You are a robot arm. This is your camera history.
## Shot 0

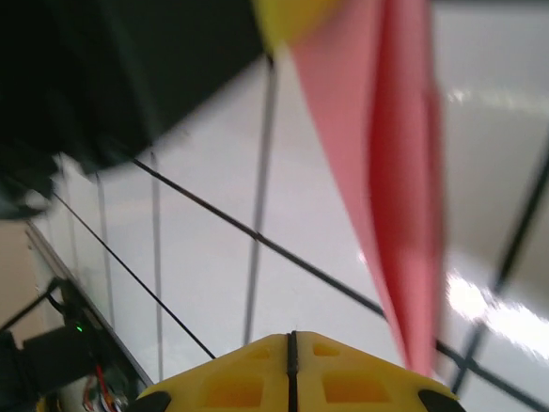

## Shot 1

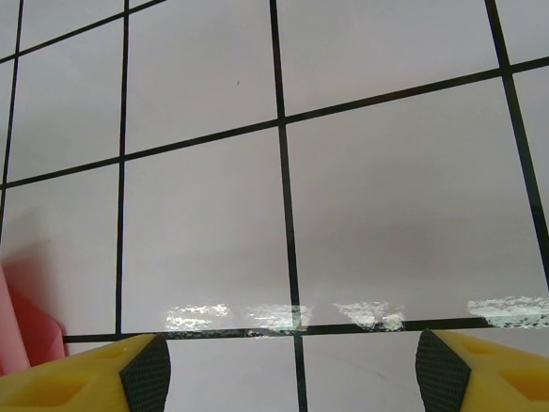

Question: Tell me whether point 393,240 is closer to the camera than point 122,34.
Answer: Yep

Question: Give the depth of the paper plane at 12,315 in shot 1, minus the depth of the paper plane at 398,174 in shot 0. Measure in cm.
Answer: 10.0 cm

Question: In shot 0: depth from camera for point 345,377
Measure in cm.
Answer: 6.8 cm

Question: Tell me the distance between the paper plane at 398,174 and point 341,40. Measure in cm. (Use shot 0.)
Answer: 4.8 cm

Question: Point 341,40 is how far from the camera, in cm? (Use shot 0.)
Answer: 12.2 cm

